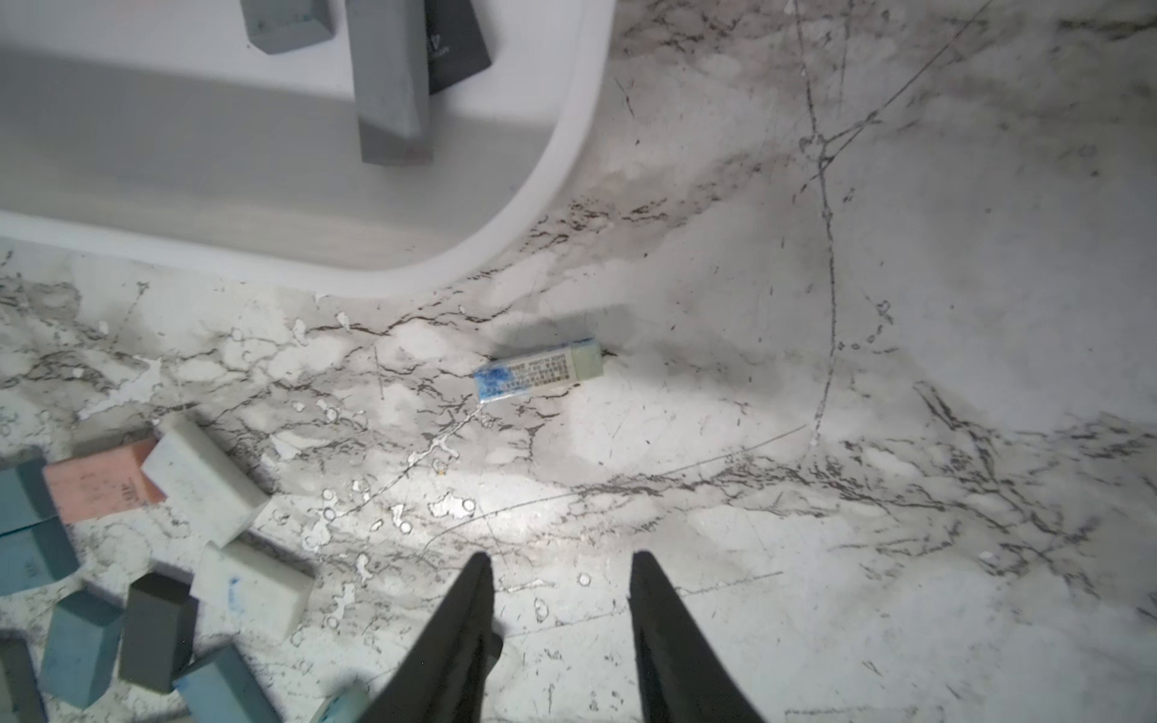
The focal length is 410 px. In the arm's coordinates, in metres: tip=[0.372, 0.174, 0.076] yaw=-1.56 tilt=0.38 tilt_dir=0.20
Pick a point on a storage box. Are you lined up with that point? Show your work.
Storage box: at (314, 269)
Spot straight below the gripper: (578, 475)
Offset right in the image ≈ -0.053 m
Offset up in the image ≈ 0.067 m
Image right, in the arm's axes = (cos(yaw), sin(yaw)) = (cos(-1.56), sin(-1.56)) = (0.011, -1.000)
Image up, in the arm's axes = (-sin(yaw), cos(yaw)) = (1.000, 0.011)
Move = offset right · image right + offset up · image up = -0.053 · (0.011, -1.000) + 0.067 · (1.000, 0.011) = (0.066, 0.054) m
New position = tip + move = (0.372, 0.174) + (0.066, 0.054) = (0.438, 0.228) m
Length of the move = √(0.066² + 0.054²) = 0.085 m
Lined up (within 0.02 m)? 0.085 ≥ 0.02, so no
